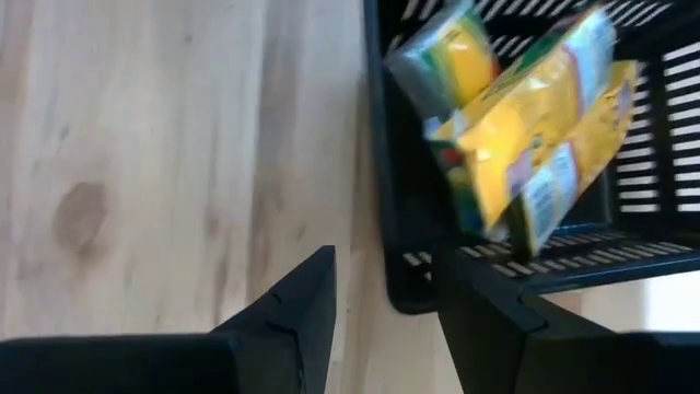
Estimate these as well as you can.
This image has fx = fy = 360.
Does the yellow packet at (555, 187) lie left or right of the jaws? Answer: Right
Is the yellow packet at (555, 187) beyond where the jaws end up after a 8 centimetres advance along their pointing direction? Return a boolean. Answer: False
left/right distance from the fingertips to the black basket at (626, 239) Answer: 11.2 centimetres to the right
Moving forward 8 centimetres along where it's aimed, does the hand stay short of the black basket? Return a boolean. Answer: False
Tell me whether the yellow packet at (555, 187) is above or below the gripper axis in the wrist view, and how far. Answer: 1.1 centimetres up
